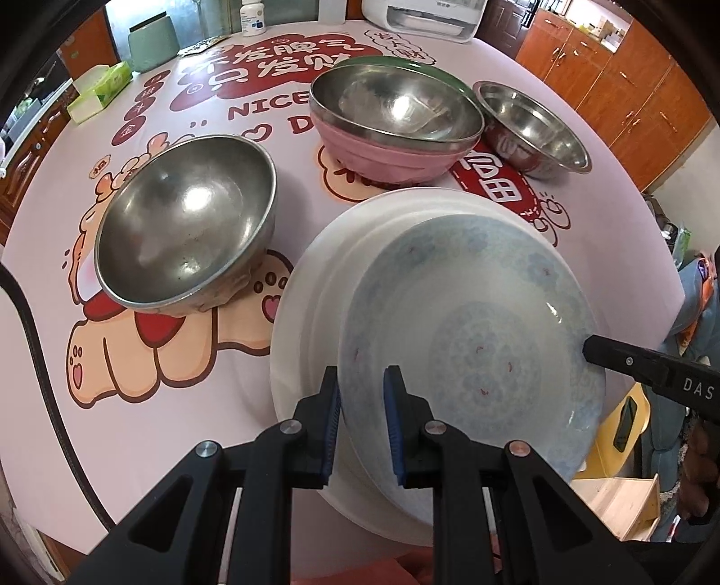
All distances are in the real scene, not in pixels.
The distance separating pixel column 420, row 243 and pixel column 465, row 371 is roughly 77 millimeters.
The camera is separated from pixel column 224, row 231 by 133 millimeters.
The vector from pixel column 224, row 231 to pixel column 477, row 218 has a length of 148 millimeters.
